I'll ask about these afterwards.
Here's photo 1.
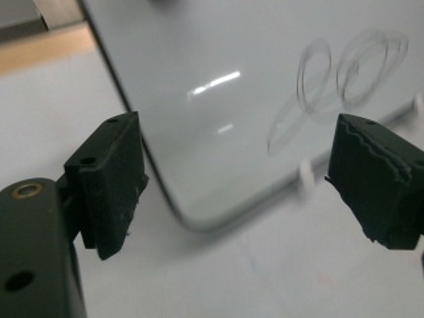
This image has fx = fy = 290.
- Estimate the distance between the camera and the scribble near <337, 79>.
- 25.0 centimeters
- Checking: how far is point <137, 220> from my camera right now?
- 24.6 centimeters
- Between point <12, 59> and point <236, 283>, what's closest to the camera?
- point <236, 283>
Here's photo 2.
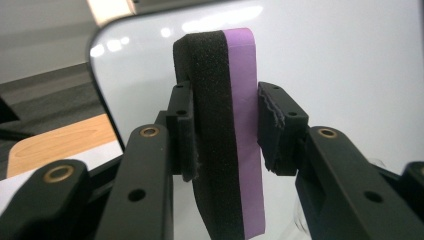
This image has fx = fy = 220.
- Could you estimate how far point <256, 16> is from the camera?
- 18.8 centimeters
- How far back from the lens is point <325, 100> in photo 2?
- 23.4 centimeters
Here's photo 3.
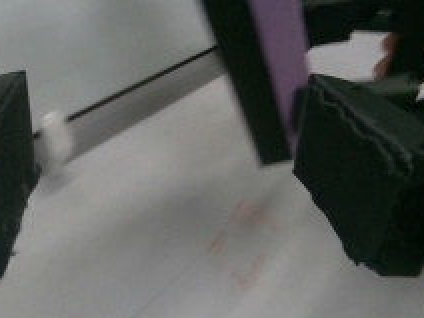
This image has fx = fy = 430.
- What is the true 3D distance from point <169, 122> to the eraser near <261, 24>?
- 12.7 centimeters
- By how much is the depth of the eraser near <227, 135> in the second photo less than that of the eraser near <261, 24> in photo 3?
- 3.4 centimeters
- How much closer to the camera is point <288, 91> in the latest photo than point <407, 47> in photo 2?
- 11.1 centimeters
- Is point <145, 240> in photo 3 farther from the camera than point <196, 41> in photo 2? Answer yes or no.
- yes
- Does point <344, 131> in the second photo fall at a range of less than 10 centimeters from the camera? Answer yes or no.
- no
